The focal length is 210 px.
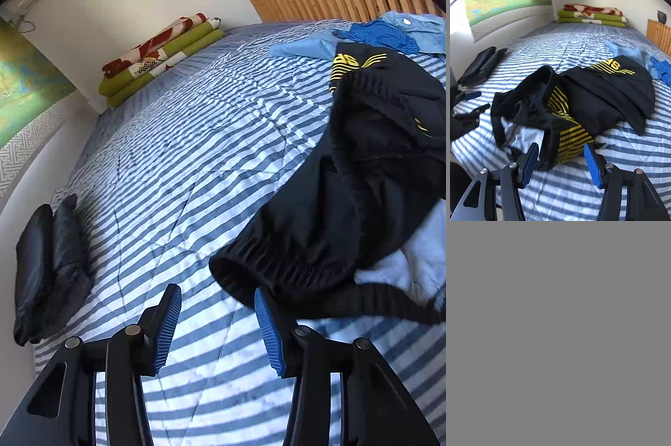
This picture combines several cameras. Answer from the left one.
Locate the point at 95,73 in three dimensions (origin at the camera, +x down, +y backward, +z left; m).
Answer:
(-1.222, -1.142, 1.003)

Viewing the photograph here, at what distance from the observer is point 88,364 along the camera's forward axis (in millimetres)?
55

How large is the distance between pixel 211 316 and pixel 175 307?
7.5 cm

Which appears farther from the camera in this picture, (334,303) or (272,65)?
(272,65)

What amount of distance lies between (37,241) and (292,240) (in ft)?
1.283

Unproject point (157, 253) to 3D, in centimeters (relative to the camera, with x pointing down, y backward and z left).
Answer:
(3.5, -23.1, 7.4)

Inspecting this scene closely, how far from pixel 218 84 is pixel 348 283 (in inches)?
18.79

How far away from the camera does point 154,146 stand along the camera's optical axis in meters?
0.388

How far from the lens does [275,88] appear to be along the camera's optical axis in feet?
0.967

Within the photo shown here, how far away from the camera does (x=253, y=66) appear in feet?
1.271

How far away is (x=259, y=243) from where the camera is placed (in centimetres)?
14.6

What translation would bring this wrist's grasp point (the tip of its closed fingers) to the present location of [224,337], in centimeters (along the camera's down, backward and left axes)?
(4.9, -2.2, -0.4)

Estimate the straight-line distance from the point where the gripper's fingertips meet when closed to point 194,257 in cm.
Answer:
8.0

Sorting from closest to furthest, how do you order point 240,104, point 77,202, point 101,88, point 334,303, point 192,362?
point 334,303 < point 192,362 < point 240,104 < point 77,202 < point 101,88

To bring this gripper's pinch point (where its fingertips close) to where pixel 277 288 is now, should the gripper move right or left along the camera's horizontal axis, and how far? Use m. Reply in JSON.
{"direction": "right", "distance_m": 0.038}

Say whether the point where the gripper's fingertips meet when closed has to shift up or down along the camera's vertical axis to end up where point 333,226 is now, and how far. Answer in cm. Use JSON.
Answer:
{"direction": "up", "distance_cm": 4.0}

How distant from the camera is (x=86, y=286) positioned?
257mm

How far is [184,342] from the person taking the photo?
0.536 feet

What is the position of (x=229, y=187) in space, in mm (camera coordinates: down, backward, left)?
(-39, -228, -8)

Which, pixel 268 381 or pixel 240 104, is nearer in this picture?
pixel 268 381

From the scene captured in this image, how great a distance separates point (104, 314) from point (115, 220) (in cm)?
15.6

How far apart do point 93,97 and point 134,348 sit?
1943 mm

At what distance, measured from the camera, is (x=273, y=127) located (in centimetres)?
24.5

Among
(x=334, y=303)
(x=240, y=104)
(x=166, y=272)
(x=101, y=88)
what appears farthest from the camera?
(x=101, y=88)

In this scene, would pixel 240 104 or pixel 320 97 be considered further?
pixel 240 104

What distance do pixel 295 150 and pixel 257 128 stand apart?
0.075 metres

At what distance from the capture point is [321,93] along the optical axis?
9.45 inches
